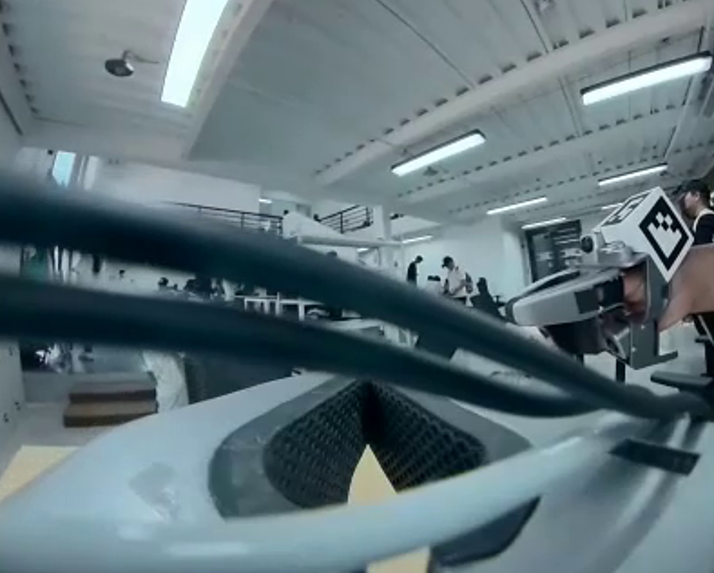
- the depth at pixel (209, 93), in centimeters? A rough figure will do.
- 163 centimeters
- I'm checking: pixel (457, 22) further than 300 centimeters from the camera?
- no
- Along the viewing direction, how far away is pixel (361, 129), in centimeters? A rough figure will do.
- 266 centimeters
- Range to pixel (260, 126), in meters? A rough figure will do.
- 2.43 meters
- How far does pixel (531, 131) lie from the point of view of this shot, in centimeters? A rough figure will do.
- 262 centimeters
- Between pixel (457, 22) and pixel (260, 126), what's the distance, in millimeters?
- 2096 millimeters
